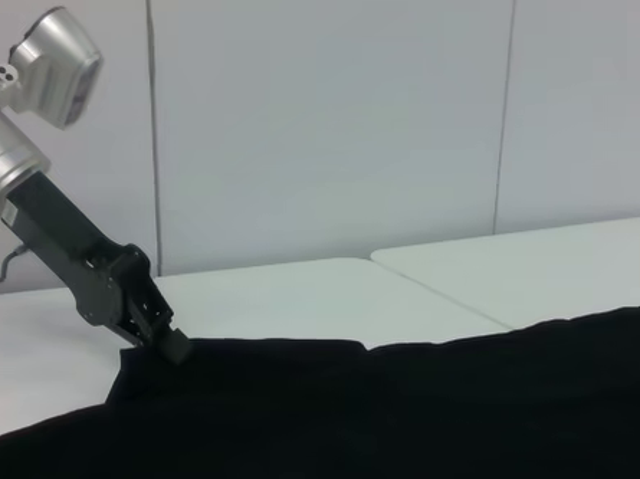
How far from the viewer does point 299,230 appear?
0.880 metres

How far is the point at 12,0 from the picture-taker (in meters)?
0.714

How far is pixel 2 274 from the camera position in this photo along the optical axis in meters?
0.745

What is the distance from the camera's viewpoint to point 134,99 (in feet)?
2.540

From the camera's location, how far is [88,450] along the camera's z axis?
46.4 centimetres

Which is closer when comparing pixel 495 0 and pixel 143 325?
pixel 143 325

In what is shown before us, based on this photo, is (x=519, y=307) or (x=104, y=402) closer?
(x=104, y=402)

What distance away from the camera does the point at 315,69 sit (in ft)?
2.764

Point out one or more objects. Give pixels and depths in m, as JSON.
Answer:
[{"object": "shirt", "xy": [289, 466], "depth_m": 0.458}]

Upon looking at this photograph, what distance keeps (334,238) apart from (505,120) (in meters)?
0.234

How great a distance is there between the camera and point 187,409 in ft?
1.694

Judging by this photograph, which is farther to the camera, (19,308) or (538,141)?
(538,141)

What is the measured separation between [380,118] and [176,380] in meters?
0.417

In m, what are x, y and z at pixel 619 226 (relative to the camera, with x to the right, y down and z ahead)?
(0.354, -0.015, 1.035)

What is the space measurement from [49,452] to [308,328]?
25.6cm

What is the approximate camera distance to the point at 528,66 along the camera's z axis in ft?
3.113

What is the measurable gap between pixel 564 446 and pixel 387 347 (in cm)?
16.7

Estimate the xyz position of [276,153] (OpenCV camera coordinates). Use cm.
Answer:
(-4.2, -8.4, 84.7)
